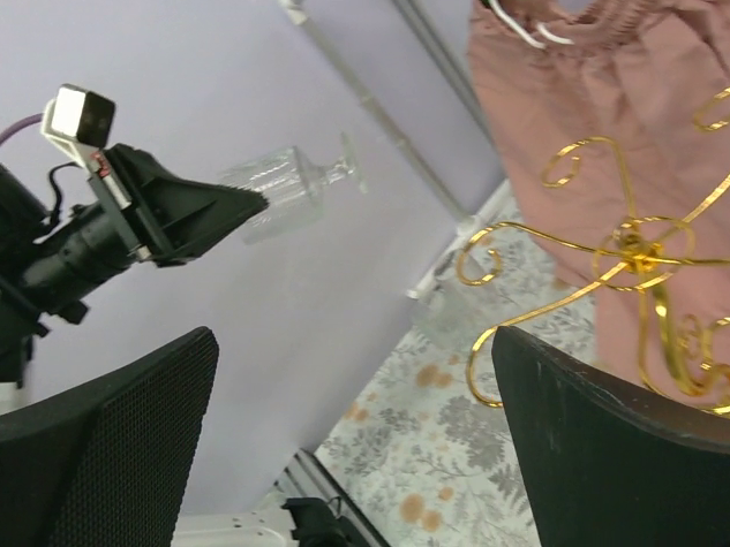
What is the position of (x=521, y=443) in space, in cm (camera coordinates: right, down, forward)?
(4.0, 4.4, 12.7)

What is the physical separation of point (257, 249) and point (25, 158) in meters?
0.347

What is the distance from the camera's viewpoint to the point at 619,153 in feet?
1.738

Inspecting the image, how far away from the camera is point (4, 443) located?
0.063m

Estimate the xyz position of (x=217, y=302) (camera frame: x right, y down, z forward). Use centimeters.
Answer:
(-24.3, 4.7, 81.5)

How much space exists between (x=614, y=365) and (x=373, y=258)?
1.581 ft

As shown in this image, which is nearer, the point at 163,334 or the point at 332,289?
the point at 163,334

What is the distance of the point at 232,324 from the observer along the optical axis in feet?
2.727

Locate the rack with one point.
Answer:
(648, 256)

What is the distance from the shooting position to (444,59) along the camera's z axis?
927 mm

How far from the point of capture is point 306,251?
87.6 cm

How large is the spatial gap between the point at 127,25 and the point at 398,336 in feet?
2.209

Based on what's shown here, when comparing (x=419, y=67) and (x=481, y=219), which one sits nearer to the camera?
(x=419, y=67)

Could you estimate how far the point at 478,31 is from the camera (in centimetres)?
61.6

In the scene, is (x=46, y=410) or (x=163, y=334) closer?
(x=46, y=410)

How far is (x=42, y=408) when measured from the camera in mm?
85

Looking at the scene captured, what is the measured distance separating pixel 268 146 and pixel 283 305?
270mm

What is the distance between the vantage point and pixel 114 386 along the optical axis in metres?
0.096
